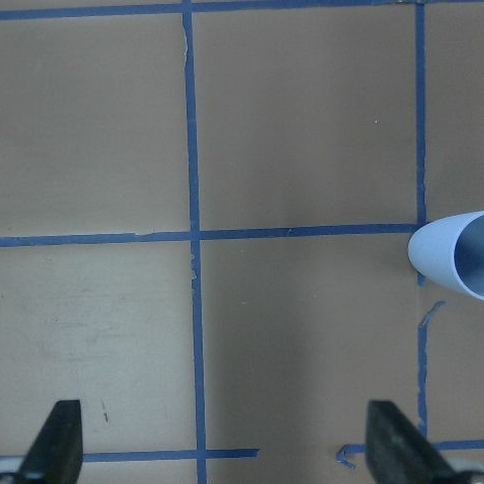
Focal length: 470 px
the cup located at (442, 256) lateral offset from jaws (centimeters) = 21.4 right
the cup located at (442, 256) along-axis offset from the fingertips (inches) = 10.2
